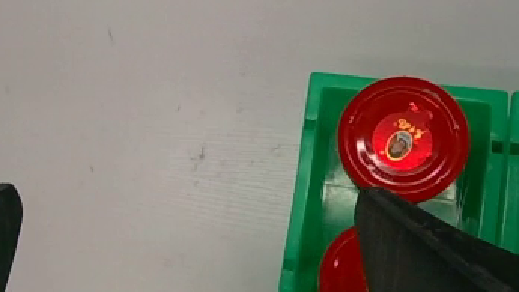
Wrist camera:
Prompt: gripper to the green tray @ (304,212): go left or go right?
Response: right

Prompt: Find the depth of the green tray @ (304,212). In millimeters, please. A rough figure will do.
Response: 366

